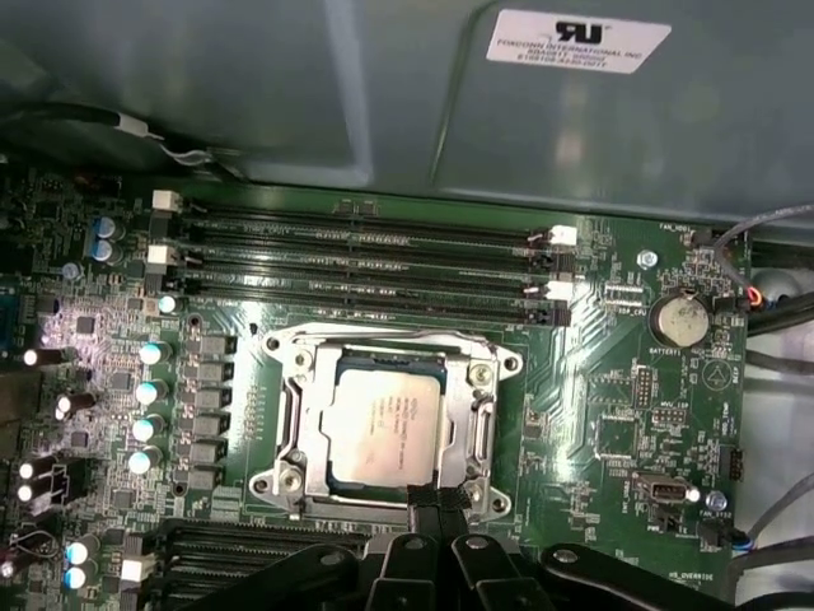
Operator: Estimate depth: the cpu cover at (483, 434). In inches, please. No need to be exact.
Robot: 8 in
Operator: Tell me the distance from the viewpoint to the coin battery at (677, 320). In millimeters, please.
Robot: 197 mm
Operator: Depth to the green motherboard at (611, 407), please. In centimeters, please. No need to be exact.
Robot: 20 cm
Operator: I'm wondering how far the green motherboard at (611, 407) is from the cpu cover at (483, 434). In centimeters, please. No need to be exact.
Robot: 5 cm
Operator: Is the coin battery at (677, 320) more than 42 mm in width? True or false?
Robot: false
